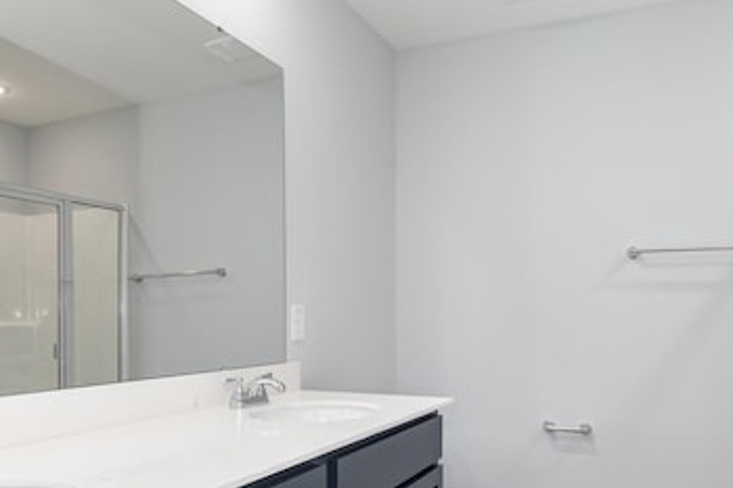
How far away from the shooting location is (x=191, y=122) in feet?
6.14

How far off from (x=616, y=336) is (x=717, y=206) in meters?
0.62

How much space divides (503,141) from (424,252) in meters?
0.60

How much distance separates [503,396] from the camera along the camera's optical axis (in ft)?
8.94

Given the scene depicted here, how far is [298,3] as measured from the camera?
7.63ft

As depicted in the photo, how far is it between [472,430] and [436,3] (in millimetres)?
1810

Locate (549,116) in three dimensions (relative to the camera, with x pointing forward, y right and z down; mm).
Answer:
(2764, 784, -538)

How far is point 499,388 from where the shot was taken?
2.74m

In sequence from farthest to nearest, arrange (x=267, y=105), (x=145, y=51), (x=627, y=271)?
(x=627, y=271), (x=267, y=105), (x=145, y=51)

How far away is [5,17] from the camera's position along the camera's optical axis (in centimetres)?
137

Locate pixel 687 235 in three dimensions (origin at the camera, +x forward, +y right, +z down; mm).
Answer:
(2494, 1261, -27)

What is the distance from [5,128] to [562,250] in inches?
82.0

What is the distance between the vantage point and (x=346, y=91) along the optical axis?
2634mm

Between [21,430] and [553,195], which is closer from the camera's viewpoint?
[21,430]

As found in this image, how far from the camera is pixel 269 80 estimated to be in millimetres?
2128

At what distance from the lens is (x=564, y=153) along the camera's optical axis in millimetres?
2723

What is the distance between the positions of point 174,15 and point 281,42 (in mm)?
499

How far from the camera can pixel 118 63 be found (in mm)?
1659

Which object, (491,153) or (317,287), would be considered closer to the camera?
(317,287)

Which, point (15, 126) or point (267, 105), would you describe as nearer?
point (15, 126)

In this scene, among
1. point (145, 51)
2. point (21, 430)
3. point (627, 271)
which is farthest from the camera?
point (627, 271)

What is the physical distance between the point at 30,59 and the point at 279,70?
888 mm

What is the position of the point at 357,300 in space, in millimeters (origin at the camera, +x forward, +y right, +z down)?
(2614, -38, 239)
